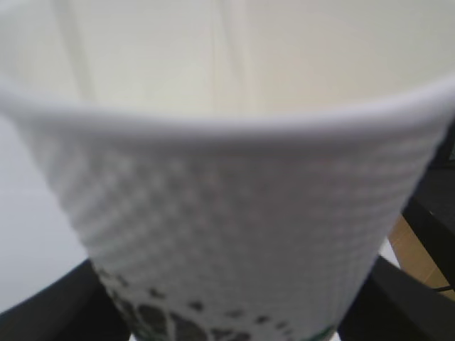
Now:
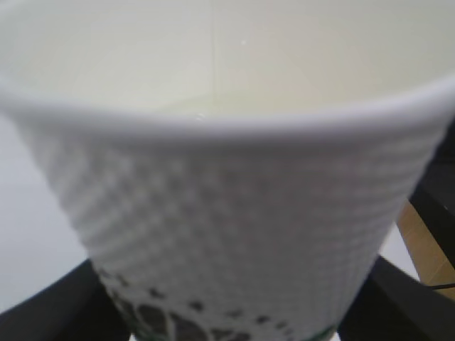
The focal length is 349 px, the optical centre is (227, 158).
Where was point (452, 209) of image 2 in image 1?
[439, 216]
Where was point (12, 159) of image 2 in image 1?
[1, 174]
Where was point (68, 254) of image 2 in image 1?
[58, 271]
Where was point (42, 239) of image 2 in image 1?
[31, 256]
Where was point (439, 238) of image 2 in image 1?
[427, 245]
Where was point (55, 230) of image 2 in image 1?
[45, 246]
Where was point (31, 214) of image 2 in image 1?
[20, 230]
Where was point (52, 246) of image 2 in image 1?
[42, 262]
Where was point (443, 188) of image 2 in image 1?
[430, 196]
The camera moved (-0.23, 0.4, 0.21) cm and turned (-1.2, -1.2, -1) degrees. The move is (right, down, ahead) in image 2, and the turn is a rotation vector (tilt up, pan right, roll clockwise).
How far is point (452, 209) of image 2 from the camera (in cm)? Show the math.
Match in image 1: (439, 216)
Lens distortion: small
Corrected for the turn = (439, 216) rotated by (1.2, 1.2, 1) degrees = (447, 213)
Shift in x = 447 - 452 = -5 px, too small to triangulate
Depth: about 31.9 cm
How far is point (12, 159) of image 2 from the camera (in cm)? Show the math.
Match in image 1: (1, 174)
Lens distortion: small
Corrected for the turn = (1, 174) rotated by (1.2, 1.2, 1) degrees = (11, 163)
Shift in y = 163 - 159 = 4 px, too small to triangulate
Depth: about 40.1 cm
